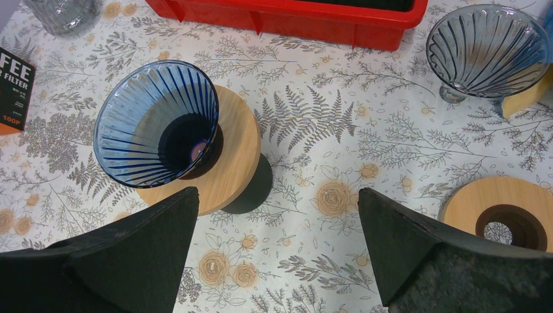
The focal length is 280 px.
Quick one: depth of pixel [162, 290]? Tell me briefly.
Roughly 4.1 inches from the viewpoint.
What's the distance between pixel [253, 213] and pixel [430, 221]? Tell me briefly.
11.0 inches or so.
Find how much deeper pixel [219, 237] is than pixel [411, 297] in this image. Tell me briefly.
Around 10.6 inches, I think.
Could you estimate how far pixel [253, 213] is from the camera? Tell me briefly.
Estimated at 14.2 inches.
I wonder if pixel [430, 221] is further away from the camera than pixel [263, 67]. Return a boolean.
false
